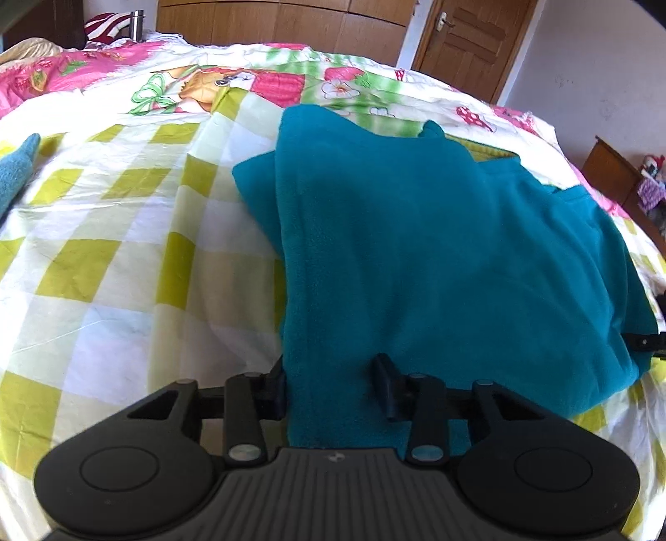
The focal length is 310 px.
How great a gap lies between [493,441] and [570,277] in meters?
0.202

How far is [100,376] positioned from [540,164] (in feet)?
2.114

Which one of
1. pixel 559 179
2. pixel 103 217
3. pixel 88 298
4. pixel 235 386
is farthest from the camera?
pixel 559 179

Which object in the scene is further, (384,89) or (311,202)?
(384,89)

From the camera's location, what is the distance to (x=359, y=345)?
0.145 meters

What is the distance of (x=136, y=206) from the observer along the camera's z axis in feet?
0.671

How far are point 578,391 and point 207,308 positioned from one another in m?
0.228

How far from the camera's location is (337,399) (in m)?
0.132

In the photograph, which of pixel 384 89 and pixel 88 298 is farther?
pixel 384 89

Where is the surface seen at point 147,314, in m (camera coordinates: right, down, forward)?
(-0.104, 0.014, 0.149)

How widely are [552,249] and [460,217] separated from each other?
0.290 feet

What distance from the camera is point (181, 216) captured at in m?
0.185

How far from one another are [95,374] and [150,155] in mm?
243

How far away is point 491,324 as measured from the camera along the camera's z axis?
165 mm

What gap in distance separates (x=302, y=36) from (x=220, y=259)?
200.9 centimetres

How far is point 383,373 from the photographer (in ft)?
0.395

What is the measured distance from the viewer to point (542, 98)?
174.2 centimetres

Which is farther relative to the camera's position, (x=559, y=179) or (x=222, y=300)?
(x=559, y=179)

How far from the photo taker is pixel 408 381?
0.351 feet

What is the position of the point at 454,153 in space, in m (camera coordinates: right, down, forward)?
(0.103, -0.118, 0.238)

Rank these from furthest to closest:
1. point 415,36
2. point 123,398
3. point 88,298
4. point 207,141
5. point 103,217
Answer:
1. point 415,36
2. point 207,141
3. point 103,217
4. point 88,298
5. point 123,398

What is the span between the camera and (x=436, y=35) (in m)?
1.788

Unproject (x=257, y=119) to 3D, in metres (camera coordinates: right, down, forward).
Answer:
(-0.082, -0.179, 0.286)
